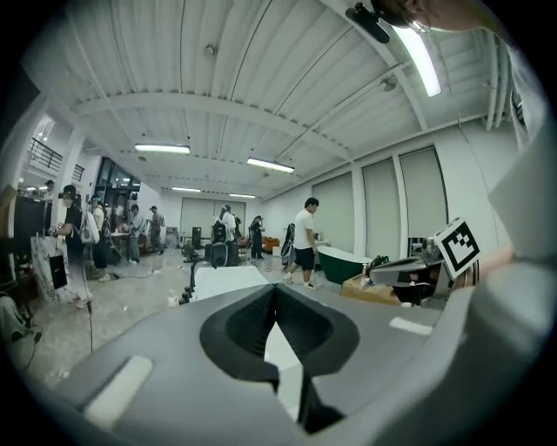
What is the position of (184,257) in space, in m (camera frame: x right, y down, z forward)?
(-3.180, 1.307, 3.998)

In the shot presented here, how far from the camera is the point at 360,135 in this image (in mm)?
2026

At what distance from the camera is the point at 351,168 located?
295.5 cm

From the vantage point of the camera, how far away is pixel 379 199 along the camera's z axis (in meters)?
2.46

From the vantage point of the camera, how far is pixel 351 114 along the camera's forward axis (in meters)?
1.58

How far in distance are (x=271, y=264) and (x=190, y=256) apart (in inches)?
104.63

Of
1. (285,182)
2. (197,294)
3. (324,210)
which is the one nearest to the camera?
(197,294)

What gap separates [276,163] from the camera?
289.0cm

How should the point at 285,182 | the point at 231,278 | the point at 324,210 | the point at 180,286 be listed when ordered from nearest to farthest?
the point at 231,278 → the point at 180,286 → the point at 324,210 → the point at 285,182

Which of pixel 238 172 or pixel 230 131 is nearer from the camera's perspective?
pixel 230 131

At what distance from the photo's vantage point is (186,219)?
5088 millimetres

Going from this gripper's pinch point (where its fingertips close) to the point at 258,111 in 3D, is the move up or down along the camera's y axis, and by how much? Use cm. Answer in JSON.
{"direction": "up", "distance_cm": 170.5}

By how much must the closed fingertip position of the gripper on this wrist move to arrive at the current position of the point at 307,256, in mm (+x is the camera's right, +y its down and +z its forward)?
(541, 559, 2027)

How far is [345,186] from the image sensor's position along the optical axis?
3267 millimetres

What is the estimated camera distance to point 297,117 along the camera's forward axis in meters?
1.82

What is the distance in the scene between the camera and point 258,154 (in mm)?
3048

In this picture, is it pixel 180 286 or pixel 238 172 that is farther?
pixel 238 172

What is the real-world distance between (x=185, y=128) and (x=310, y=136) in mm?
2348

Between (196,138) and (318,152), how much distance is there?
9.007 ft

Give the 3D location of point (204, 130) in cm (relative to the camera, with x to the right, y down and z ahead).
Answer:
(-134.0, -172.5, 203.2)

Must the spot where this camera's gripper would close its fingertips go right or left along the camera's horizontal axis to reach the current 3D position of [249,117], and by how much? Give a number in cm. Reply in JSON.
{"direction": "left", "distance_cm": 38.8}

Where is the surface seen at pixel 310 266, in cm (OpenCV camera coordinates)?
(60.3, 78.8, 214.2)

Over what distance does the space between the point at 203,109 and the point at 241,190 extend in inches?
164.32

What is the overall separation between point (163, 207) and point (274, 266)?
5510 millimetres

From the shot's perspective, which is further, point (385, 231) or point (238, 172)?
point (238, 172)

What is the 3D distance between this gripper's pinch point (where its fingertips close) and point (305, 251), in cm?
214.8

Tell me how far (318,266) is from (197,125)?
4.40 meters
